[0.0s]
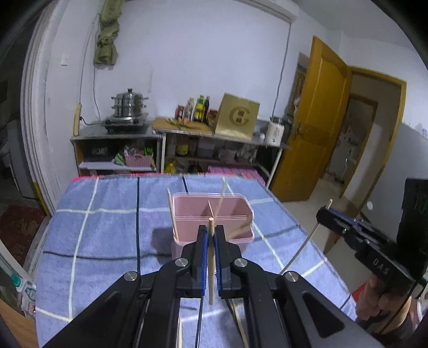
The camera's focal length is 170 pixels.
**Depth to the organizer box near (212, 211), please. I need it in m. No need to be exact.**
0.32 metres

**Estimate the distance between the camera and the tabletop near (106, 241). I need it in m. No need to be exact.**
0.32 metres

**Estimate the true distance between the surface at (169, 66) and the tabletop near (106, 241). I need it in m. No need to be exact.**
1.49 metres

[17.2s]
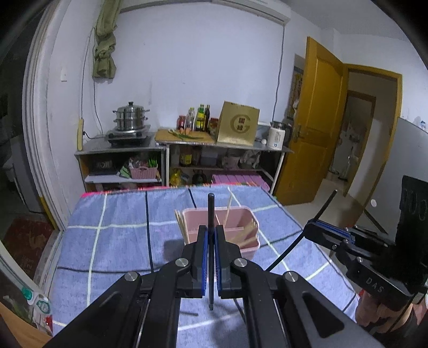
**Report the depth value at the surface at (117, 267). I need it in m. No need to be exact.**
0.31 metres

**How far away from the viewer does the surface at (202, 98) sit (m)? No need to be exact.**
1.41 metres

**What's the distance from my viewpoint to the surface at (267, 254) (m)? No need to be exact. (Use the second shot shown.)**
0.41 metres

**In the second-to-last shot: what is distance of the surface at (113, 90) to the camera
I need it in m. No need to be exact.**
1.14 metres

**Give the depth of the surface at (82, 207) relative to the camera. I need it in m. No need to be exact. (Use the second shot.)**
0.45 metres

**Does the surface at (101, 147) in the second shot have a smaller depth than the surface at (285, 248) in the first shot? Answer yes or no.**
No

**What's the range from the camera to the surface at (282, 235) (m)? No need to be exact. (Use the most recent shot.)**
0.48 metres

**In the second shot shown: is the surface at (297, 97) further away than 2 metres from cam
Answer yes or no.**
No

